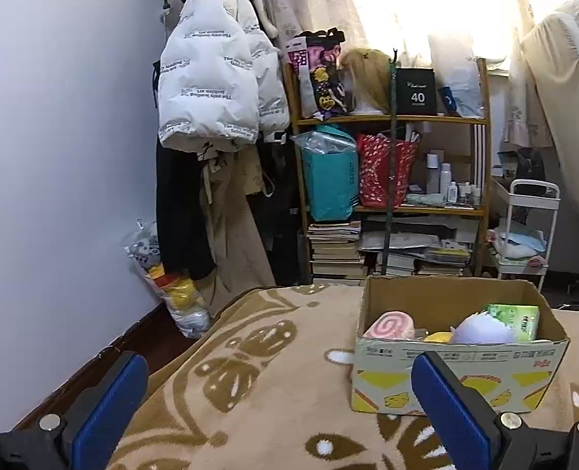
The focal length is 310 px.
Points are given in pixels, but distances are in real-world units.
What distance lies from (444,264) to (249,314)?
854 millimetres

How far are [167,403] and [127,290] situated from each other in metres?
0.88

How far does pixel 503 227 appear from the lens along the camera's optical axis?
0.89m

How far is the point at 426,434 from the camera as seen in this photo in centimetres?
27.1

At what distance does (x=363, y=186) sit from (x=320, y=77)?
15.98 inches

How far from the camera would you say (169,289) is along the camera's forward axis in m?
1.11

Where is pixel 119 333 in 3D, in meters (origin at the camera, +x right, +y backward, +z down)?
(-0.681, -1.076, 0.382)

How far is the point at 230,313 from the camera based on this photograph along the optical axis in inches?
24.15

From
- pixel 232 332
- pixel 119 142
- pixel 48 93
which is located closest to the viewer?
pixel 232 332

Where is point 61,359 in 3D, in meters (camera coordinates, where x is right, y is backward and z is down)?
(-0.805, -0.820, 0.417)

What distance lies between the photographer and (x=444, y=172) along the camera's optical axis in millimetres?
1060

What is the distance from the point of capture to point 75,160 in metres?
0.88

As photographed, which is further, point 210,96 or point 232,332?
point 210,96

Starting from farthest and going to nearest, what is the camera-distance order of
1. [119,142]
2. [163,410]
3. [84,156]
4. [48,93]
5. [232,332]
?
[119,142] → [84,156] → [48,93] → [232,332] → [163,410]

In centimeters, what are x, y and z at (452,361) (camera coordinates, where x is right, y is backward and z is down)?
(16.0, -25.5, 11.9)

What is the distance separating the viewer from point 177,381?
407mm

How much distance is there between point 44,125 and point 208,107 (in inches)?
23.62

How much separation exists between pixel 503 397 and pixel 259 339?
369 millimetres

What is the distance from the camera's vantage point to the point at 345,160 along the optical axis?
39.92 inches

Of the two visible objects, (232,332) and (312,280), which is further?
(312,280)

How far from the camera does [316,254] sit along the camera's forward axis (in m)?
1.19

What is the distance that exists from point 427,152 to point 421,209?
9.04 inches

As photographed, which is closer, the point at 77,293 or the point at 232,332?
the point at 232,332
